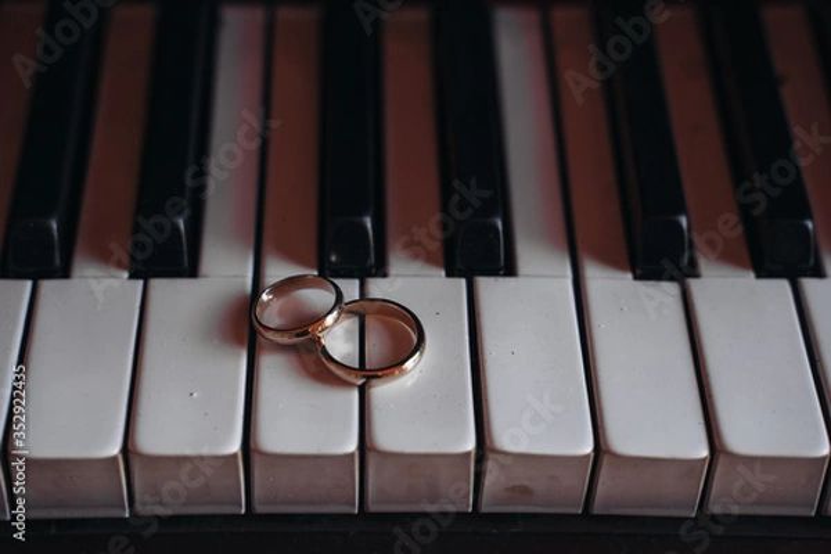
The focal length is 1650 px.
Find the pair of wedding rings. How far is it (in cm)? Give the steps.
Position in the image: (333, 319)
Edges: (255, 301), (423, 351)
Size in pixels = √((423 - 255)² + (351 - 301)²) = 175 px
True size ≈ 3.5 cm
Distance = focal length · true size / size in pixels = 1650 · 3.5 / 175 = 33.0 cm
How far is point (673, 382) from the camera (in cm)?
32.4
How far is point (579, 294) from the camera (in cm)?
34.1
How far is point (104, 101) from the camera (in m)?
0.379
